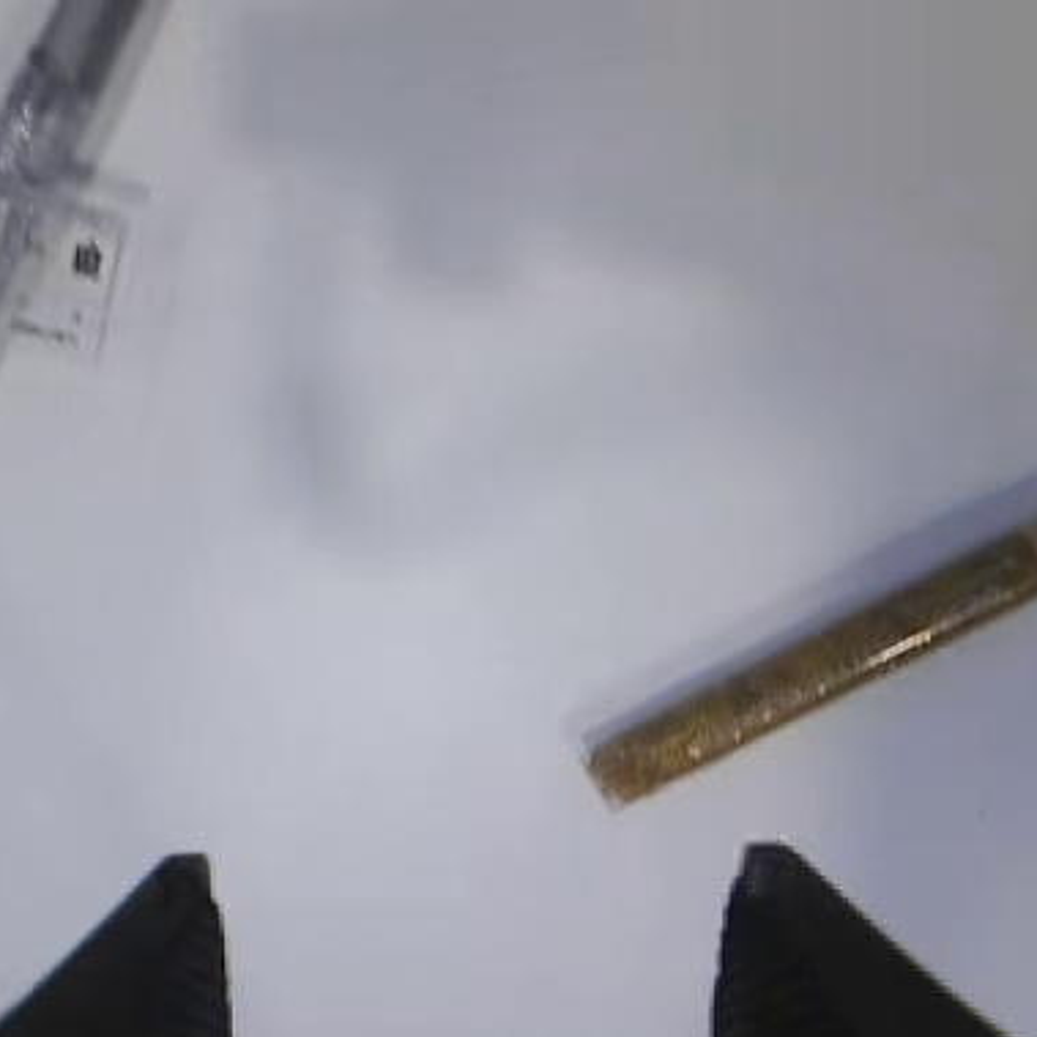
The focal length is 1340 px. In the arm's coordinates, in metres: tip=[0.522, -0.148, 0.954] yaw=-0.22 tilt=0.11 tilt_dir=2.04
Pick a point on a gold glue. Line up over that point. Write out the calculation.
Gold glue: pixel (896, 625)
Going straight down, the gripper lands at: (505, 470)
Offset right in the picture ~ 0.077 m
Offset up in the picture ~ -0.026 m
Picture right, in the arm's axes = (cos(yaw), sin(yaw)) = (cos(-0.22), sin(-0.22)) = (0.976, -0.218)
Picture up, in the arm's axes = (-sin(yaw), cos(yaw)) = (0.218, 0.976)
Move = offset right * picture right + offset up * picture up = 0.077 * (0.976, -0.218) + (-0.026) * (0.218, 0.976) = (0.069, -0.042) m
New position = tip + move = (0.522, -0.148) + (0.069, -0.042) = (0.591, -0.190) m
Length of the move = sqrt(0.069**2 + (-0.042)**2) = 0.081 m
Lined up to begin with (within 0.02 m)? 0.081 >= 0.02, so no
